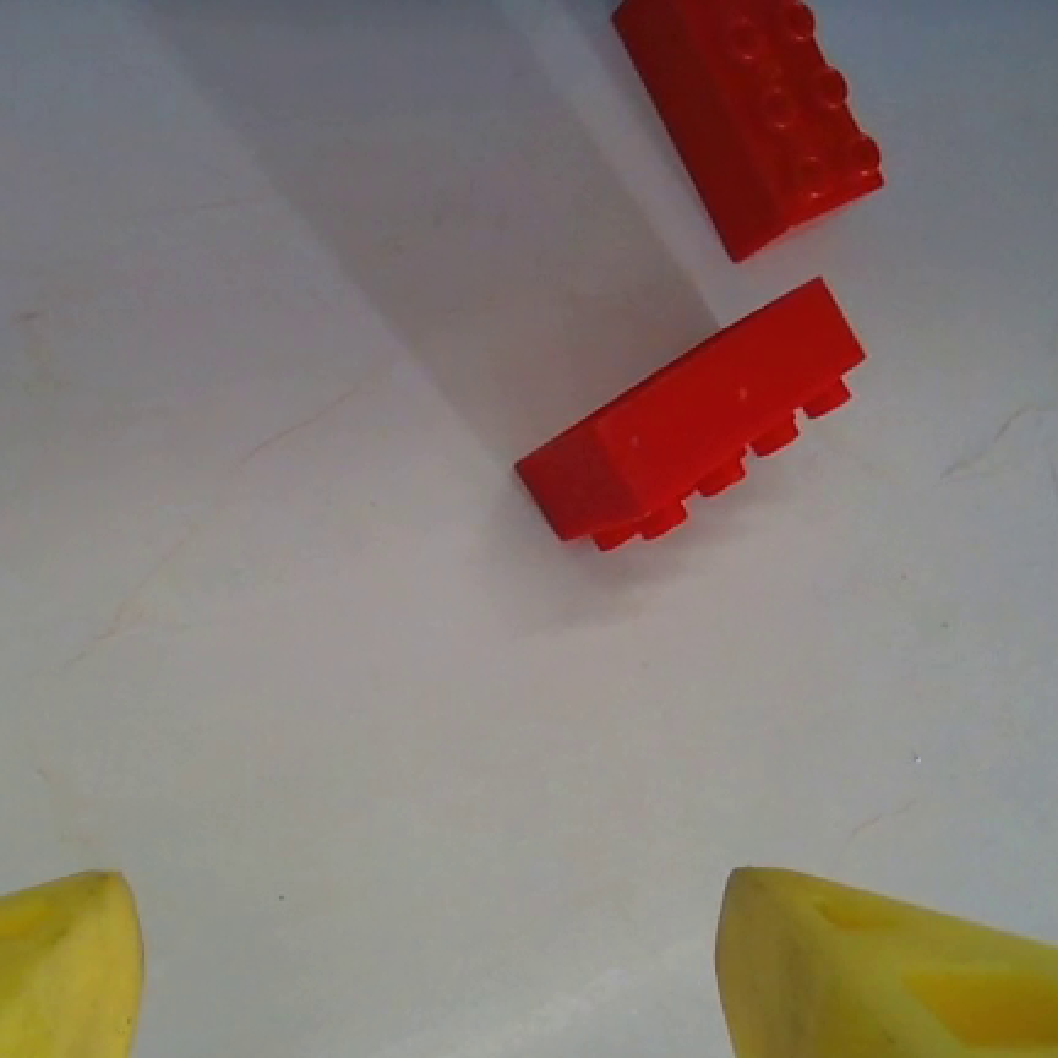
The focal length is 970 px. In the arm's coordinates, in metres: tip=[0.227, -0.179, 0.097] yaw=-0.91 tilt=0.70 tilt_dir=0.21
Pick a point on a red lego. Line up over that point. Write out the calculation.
Red lego: at (745, 91)
Spot straight below the gripper: (266, 836)
Offset right in the image ≈ 0.094 m
Offset up in the image ≈ 0.151 m
Image right, in the arm's axes = (cos(yaw), sin(yaw)) = (cos(-0.91), sin(-0.91)) = (0.614, -0.790)
Image up, in the arm's axes = (-sin(yaw), cos(yaw)) = (0.790, 0.614)
Move = offset right × image right + offset up × image up = 0.094 × (0.614, -0.790) + 0.151 × (0.790, 0.614) = (0.177, 0.018) m
Target = tip + move = (0.227, -0.179) + (0.177, 0.018) = (0.404, -0.161) m
Length of the move = √(0.177² + 0.018²) = 0.178 m
Already lined up (within 0.02 m)? 0.178 ≥ 0.02, so no
